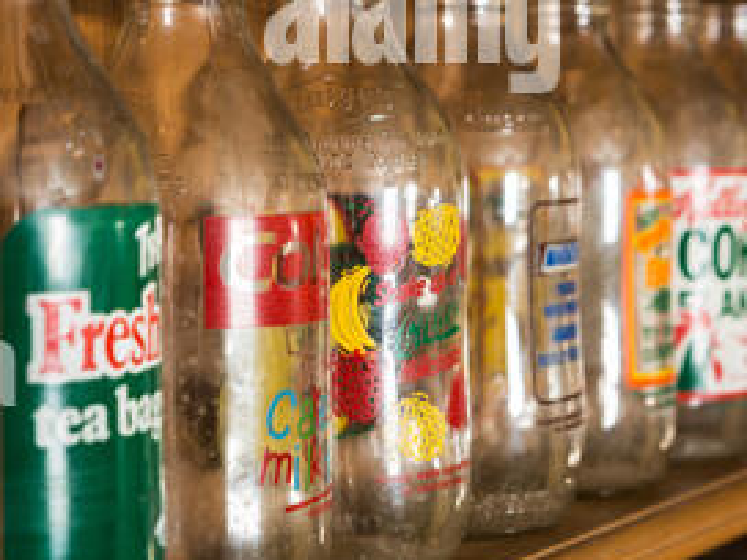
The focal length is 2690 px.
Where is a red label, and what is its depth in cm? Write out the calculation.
Location: (265, 270)
Edges: (204, 284), (328, 259)
Size in pixels = sqrt((328 - 204)^2 + (284 - 259)^2) = 126 px
Actual size: about 4.0 cm
Distance = focal length * actual size / size in pixels = 2690 * 4.0 / 126 = 85.4 cm
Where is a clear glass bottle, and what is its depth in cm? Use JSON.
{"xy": [234, 303], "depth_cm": 84.3}
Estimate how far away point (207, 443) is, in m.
0.848
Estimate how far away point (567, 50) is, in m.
1.132
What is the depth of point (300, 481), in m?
0.864
